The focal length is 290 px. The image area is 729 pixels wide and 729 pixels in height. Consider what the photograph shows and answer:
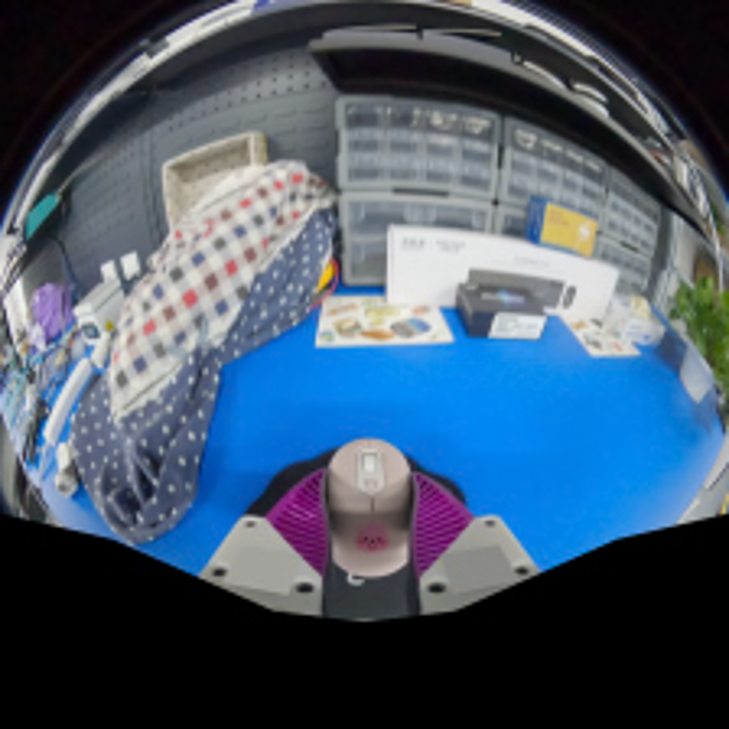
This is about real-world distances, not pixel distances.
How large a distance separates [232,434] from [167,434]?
0.271 ft

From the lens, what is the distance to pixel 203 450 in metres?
0.274

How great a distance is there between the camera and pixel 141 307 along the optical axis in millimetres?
295

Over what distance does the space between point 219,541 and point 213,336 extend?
0.877ft

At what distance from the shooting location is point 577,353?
0.410 metres

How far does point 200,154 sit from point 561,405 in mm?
835

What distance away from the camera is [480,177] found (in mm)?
400

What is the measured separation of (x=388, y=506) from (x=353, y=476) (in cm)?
2.2

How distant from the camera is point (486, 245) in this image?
1.399 ft

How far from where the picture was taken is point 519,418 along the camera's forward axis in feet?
1.032

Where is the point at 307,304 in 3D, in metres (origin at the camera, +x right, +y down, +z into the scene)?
(-0.095, -0.097, 0.455)

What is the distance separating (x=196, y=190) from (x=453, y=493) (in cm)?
80.0

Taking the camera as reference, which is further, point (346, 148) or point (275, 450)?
point (346, 148)

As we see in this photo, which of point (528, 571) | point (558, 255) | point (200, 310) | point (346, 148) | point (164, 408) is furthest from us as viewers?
point (558, 255)

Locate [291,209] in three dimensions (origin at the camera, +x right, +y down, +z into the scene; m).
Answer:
(-0.139, -0.289, 0.468)

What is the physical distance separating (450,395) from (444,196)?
353 mm

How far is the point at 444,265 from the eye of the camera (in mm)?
456

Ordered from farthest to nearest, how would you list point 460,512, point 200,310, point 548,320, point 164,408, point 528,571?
1. point 548,320
2. point 200,310
3. point 164,408
4. point 460,512
5. point 528,571

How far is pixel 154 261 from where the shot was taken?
370 mm

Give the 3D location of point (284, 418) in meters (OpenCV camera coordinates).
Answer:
(-0.095, 0.065, 0.324)

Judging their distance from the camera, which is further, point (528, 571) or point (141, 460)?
point (141, 460)

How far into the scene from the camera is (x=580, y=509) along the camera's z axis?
0.208 m

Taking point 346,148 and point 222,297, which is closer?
point 222,297
